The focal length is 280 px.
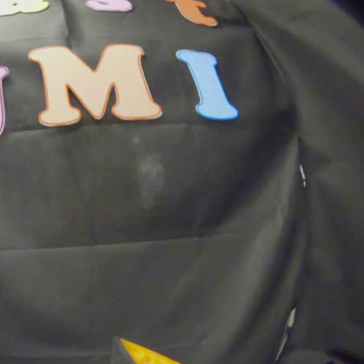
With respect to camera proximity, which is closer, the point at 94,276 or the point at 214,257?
the point at 94,276

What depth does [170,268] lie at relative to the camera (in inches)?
30.14

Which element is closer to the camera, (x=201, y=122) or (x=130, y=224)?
(x=130, y=224)

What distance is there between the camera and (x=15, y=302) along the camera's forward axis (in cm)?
57.4

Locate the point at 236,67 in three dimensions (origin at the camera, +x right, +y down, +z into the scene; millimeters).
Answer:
(249, -469, 938)

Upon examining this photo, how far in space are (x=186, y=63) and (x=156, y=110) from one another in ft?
0.831

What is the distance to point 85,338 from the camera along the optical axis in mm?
630

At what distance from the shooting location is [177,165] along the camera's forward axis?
799mm

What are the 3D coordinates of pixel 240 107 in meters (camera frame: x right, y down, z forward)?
(0.220, -0.285, 0.909)

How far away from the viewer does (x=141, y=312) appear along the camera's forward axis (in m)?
0.710

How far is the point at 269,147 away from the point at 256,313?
0.621 meters

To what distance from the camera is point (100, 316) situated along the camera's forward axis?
0.660 m

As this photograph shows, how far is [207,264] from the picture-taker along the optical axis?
815 mm

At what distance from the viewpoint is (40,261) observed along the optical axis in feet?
2.054

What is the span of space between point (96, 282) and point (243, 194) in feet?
1.790

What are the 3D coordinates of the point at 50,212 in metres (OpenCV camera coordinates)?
(-0.340, 0.087, 0.662)

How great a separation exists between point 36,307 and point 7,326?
0.114 metres

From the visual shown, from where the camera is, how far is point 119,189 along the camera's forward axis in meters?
0.736

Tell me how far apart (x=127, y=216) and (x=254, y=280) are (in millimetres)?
486

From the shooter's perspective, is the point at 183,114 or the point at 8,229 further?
the point at 183,114

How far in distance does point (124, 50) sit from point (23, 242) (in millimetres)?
724
